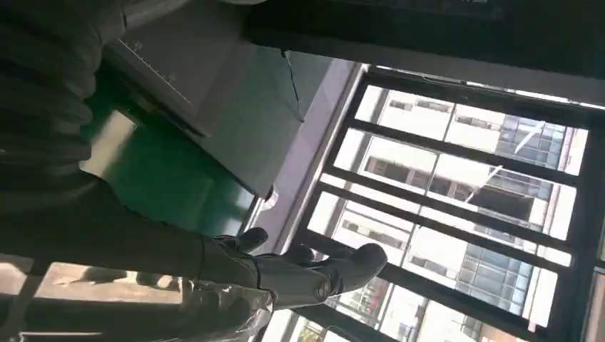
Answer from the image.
So how far away from us is pixel column 427, row 288 in this picture? Reply in plain English.
Relative to the camera, pixel column 427, row 288 sits at a depth of 2.49m.

Which sits closer to the camera, pixel column 383, row 40 or pixel column 519, row 169, in this frame? Reply in plain English.
Comparing pixel column 383, row 40 and pixel column 519, row 169, the smaller distance from the camera belongs to pixel column 383, row 40.

Does pixel column 471, row 245 appear closer to the camera than pixel column 171, row 87 in this picture? (yes/no)
no

I need to know: is pixel column 417, row 33 over 0.14m from the camera? (yes/no)
yes

how far away is pixel column 463, row 257 from the camera in this shot
Reply in plain English.
Pixel column 463, row 257 appears at a camera distance of 2.54m.

